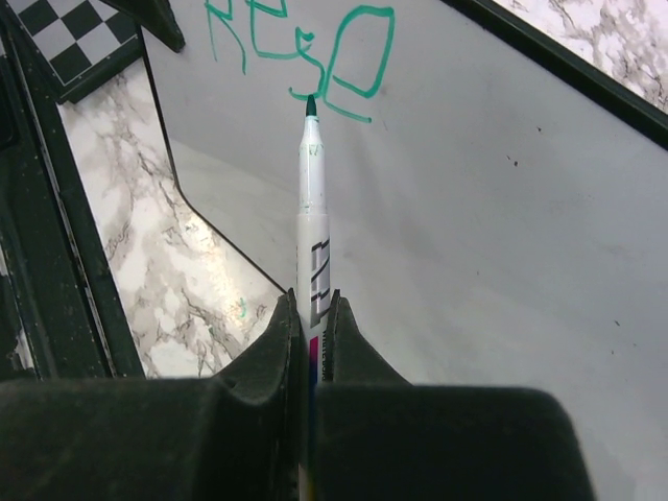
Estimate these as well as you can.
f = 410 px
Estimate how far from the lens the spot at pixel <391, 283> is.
0.238 m.

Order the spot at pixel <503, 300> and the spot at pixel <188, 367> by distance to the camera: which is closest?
The spot at pixel <503, 300>.

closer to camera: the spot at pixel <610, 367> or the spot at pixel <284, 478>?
The spot at pixel <284, 478>.

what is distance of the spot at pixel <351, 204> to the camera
0.218 m.

